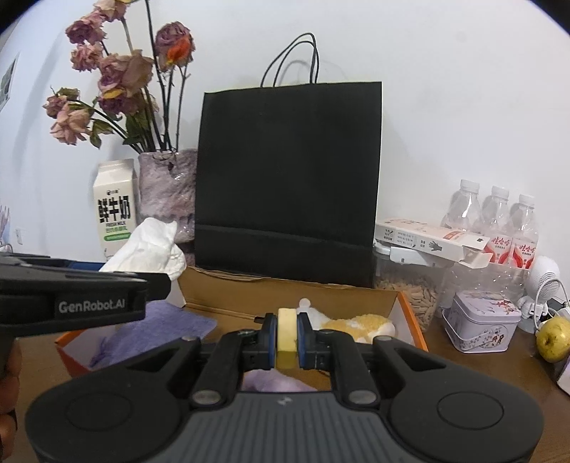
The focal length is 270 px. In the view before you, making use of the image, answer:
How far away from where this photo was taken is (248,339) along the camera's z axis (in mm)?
96

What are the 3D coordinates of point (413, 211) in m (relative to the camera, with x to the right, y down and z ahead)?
(0.206, -0.073, 0.388)

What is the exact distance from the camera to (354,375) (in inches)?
2.57

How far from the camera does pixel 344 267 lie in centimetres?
32.6

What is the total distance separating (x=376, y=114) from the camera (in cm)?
25.2

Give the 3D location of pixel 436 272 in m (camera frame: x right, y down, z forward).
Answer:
(0.198, 0.021, 0.307)

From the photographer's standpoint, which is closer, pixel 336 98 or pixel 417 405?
pixel 417 405

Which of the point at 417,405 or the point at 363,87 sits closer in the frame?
the point at 417,405

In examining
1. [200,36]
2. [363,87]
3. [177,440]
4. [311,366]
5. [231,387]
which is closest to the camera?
[177,440]

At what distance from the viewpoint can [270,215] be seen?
0.340 metres

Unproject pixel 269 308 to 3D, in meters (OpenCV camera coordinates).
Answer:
(-0.023, 0.071, 0.359)

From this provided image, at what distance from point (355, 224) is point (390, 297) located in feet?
0.339

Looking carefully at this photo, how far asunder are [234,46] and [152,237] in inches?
16.44

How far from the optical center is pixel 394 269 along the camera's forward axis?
0.326 m

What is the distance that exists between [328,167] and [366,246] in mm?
103

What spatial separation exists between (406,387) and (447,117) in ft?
1.416

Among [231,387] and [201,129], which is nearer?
[231,387]

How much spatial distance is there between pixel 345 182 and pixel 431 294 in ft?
0.620

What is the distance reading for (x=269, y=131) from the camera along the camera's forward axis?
1.012 feet

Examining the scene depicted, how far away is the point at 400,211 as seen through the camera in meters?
0.394

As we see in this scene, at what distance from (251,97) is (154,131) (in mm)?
168

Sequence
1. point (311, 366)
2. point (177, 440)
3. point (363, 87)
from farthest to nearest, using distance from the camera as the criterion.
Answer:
point (363, 87) > point (311, 366) > point (177, 440)

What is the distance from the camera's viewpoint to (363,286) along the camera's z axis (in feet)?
1.075
